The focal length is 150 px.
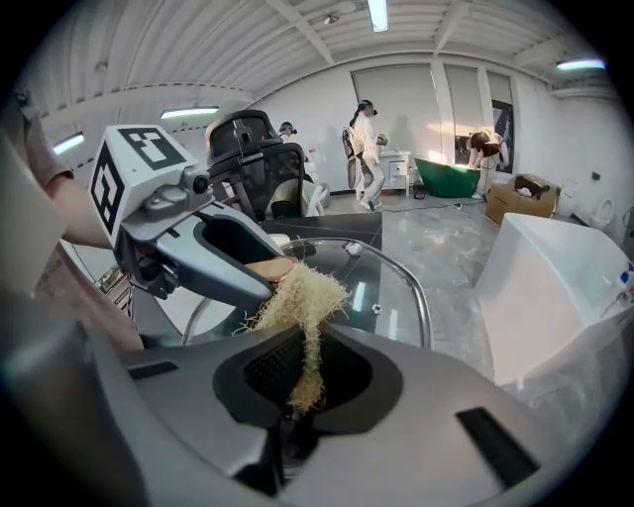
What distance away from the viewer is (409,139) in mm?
2184

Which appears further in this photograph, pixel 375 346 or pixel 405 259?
pixel 405 259

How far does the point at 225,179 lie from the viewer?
0.373 m

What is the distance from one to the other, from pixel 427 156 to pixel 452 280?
105.84 inches

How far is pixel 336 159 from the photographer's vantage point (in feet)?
9.421

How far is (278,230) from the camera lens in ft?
1.329

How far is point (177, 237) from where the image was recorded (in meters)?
0.085

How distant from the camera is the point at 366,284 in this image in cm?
18.1

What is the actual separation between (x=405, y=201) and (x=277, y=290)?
2.759 m

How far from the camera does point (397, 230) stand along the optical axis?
5.284 ft

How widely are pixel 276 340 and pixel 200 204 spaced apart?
138 millimetres

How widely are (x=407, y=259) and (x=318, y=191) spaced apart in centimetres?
95.7

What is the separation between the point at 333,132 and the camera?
255.9 cm

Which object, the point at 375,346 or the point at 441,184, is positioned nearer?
the point at 375,346

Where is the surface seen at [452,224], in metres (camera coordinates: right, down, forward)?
(1.656, -0.308, 1.439)

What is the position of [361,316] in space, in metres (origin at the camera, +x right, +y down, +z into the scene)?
(0.048, 0.072, 0.148)

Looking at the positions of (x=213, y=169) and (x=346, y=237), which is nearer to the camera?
(x=346, y=237)

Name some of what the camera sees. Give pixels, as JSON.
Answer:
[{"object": "glass pot lid", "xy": [386, 288]}, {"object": "scrubber", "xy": [301, 296]}]
